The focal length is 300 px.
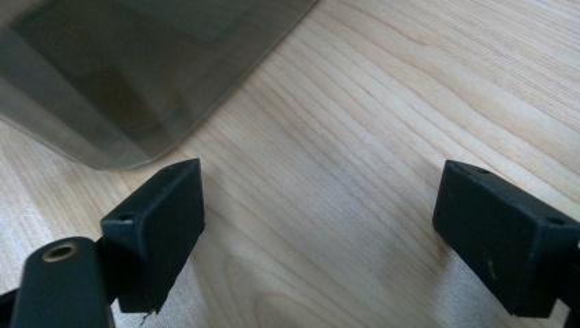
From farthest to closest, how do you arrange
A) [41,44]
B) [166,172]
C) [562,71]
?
1. [562,71]
2. [166,172]
3. [41,44]

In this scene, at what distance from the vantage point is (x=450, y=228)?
0.08 metres

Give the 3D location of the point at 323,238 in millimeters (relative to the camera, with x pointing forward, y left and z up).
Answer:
(99, -11, -25)

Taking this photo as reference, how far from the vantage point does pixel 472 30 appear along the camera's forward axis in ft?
0.48

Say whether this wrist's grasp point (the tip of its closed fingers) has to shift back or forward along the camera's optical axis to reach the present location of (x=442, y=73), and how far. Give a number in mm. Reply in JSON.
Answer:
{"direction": "forward", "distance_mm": 21}

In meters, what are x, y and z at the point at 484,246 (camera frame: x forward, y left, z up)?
(0.071, -0.047, -0.020)

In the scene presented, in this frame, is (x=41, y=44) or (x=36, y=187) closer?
(x=41, y=44)

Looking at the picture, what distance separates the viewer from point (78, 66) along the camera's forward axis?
7.0 centimetres

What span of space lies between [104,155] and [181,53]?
4.3 centimetres

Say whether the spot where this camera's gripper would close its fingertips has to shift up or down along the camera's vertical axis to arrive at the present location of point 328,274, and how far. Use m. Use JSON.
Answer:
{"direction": "down", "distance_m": 0.028}

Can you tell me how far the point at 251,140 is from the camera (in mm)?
117

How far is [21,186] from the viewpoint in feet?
0.36

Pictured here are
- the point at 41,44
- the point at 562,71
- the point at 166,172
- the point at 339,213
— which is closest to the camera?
the point at 41,44

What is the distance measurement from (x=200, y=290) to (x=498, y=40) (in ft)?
0.56

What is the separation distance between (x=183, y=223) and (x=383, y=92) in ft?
0.32

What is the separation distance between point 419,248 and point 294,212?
4.3 centimetres

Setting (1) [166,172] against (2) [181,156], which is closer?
(1) [166,172]

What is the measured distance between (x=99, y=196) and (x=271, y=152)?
6.5 centimetres

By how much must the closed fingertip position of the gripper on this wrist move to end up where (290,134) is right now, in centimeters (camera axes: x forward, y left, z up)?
(0.6, 0.8, 1.8)

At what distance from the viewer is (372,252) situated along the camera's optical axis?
0.10 m

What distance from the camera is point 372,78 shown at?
0.13 meters

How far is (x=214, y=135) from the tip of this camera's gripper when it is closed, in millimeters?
43

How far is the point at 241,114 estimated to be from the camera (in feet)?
0.40

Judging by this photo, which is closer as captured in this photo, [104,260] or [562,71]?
[104,260]

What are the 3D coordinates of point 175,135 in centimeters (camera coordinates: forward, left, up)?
(11.4, 4.4, 1.1)

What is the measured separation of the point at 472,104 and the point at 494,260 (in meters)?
0.08

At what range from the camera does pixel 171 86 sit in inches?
3.85
